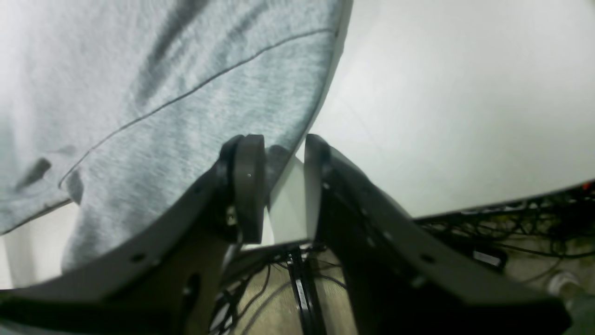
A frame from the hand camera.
Question: the depth at the spot at pixel [52, 266]?
1) 21.6 cm
2) 6.8 cm
3) 12.1 cm
4) 38.6 cm
Answer: 1

Question: the depth at the spot at pixel [543, 59]?
1) 16.5 cm
2) 26.2 cm
3) 6.5 cm
4) 10.3 cm
Answer: 4

Question: the depth at the spot at pixel [384, 86]?
1) 6.0 cm
2) 25.3 cm
3) 51.7 cm
4) 12.3 cm
Answer: 4

Question: the depth at the spot at pixel [393, 23]?
1) 8.4 cm
2) 12.2 cm
Answer: 2

Question: the depth at the spot at pixel [412, 102]?
1) 12.0 cm
2) 20.9 cm
3) 6.9 cm
4) 36.3 cm
Answer: 1

Question: the depth at the spot at pixel [450, 115]?
1) 40.1 cm
2) 17.4 cm
3) 11.5 cm
4) 26.4 cm
Answer: 3

Question: The spot at pixel [387, 38] is how far from the camera?
1) 20.3 cm
2) 12.3 cm
Answer: 2

